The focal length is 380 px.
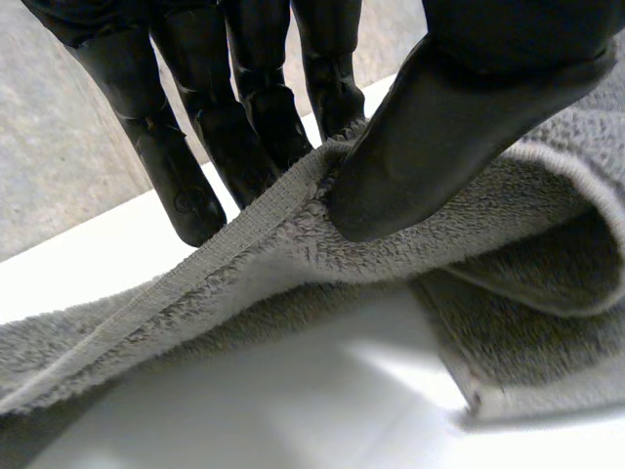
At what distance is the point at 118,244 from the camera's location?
0.45 m

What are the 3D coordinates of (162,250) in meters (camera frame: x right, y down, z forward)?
(-0.164, 0.014, 0.417)

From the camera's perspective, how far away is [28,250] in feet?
1.63

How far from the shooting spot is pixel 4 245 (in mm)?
485

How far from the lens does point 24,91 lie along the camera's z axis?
47.2cm

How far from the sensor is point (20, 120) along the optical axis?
1.558 feet

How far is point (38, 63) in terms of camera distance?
477mm

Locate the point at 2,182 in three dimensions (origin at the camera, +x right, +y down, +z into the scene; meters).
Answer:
(-0.387, -0.069, 0.473)

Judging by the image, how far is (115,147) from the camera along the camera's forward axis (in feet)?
1.80

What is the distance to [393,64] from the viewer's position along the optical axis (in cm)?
90.1

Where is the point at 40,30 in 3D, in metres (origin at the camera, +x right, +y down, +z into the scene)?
(-0.340, -0.258, 0.474)

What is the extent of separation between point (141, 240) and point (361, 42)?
0.64m

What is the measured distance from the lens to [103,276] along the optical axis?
1.302 ft
